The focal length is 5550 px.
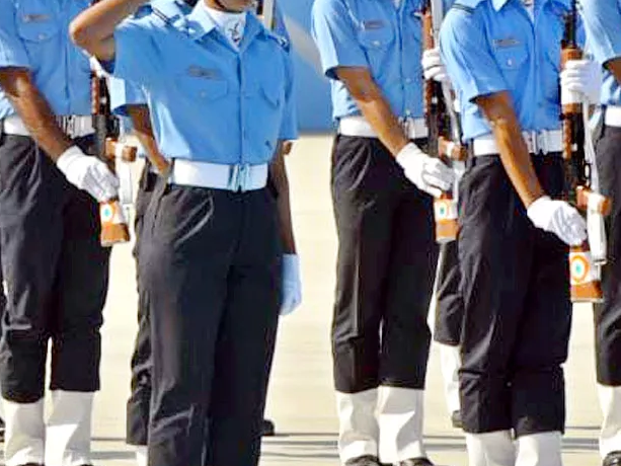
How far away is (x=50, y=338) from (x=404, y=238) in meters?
1.56

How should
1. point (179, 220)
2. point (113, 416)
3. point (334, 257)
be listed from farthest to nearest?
point (334, 257), point (113, 416), point (179, 220)

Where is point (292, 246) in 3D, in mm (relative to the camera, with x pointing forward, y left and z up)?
(18192, 60, -45)

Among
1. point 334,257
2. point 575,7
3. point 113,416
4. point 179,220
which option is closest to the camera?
point 179,220

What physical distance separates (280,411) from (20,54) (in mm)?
4893

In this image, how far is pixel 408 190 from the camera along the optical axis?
2243cm

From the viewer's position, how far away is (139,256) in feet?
57.5

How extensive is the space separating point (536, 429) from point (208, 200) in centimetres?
281

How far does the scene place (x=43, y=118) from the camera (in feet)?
72.0

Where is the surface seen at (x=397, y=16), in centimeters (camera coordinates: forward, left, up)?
(2247, -35, 88)

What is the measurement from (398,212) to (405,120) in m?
0.38

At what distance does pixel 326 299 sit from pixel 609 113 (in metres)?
13.1

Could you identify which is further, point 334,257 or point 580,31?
point 334,257

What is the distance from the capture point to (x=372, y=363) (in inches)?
894

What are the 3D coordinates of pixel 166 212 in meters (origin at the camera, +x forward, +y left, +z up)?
(17.19, 0.45, 0.06)

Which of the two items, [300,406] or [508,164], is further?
[300,406]

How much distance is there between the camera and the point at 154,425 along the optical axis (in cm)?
1727

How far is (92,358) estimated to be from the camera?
21979 millimetres

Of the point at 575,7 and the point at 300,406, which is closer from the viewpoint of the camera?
the point at 575,7

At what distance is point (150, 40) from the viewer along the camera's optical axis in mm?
17093

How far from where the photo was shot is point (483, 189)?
19986 mm

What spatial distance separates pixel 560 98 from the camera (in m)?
20.2

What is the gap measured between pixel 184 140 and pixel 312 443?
761 cm
